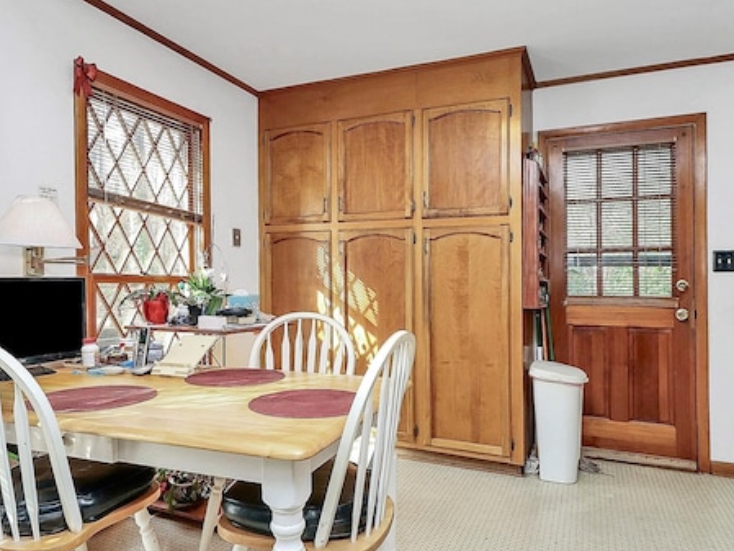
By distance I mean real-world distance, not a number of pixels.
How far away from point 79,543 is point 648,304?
3.20 metres

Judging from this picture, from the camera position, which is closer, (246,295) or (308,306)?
(246,295)

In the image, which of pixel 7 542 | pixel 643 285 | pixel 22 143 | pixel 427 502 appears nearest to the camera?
pixel 7 542

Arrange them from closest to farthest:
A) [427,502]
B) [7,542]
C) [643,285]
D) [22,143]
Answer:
[7,542], [22,143], [427,502], [643,285]

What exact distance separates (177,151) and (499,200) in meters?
1.87

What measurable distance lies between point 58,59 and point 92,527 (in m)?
1.97

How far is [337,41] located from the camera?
9.73 feet

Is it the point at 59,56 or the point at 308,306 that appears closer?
the point at 59,56

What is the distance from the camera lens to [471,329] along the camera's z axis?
10.3 feet

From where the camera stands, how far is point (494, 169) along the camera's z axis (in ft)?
10.1

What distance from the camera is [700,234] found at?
318cm

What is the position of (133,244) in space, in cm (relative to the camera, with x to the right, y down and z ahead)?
(-122, -16, 278)

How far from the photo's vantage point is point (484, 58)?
310cm

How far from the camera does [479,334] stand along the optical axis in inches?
122

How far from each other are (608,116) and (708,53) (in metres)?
0.58

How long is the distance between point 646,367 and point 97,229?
10.5 feet

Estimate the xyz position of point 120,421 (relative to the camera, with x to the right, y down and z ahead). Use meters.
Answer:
(-0.63, 0.37, 1.34)

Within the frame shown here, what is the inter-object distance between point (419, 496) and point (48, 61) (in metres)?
2.66

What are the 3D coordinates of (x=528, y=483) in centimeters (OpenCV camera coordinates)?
(90, 116, 291)

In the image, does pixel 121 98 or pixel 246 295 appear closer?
pixel 246 295

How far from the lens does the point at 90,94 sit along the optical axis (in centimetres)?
251

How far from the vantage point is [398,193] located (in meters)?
3.35

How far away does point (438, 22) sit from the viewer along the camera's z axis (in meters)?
2.75
